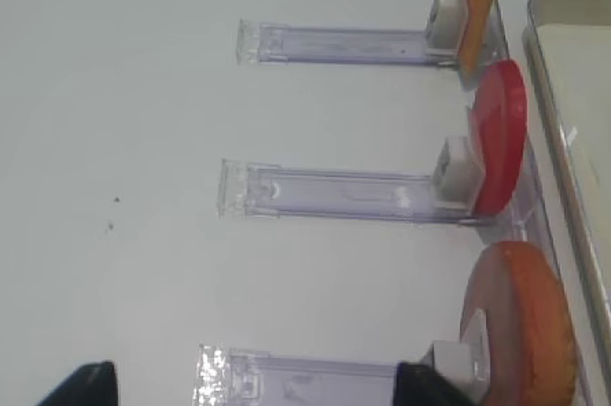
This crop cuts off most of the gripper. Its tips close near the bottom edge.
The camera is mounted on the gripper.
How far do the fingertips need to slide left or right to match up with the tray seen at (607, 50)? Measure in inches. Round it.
9 inches to the right

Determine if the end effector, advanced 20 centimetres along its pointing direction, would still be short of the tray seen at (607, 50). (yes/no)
yes

